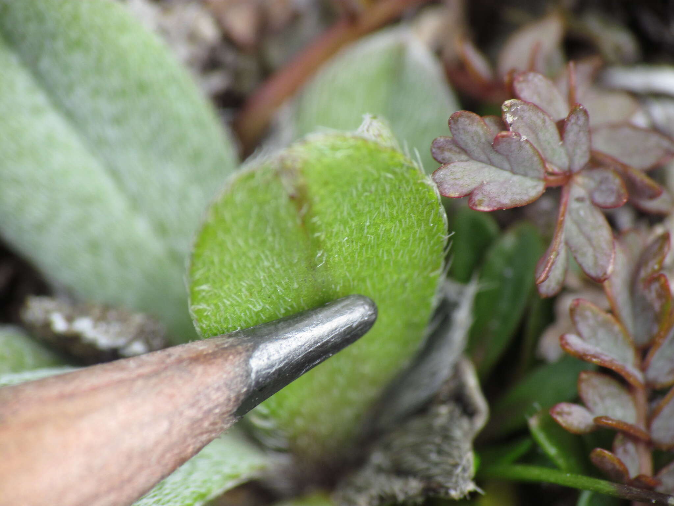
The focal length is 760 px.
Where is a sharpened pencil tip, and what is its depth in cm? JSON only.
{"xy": [301, 343], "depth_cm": 2.3}
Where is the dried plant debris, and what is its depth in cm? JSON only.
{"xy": [91, 328], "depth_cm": 3.1}
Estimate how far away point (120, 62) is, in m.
0.032
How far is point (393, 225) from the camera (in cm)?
2.5
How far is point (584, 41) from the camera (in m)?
0.041
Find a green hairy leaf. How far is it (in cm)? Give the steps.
Position in the image: (319, 262)
Endpoints: (313, 457), (332, 135)
Size in the image = sqrt((332 - 313)^2 + (457 - 135)^2) = 323 px
Real size: about 1.1 cm
Depth = focal length * real size / size in the image = 760 * 1.1 / 323 = 2.6 cm
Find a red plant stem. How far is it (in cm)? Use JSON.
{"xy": [642, 424], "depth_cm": 2.7}
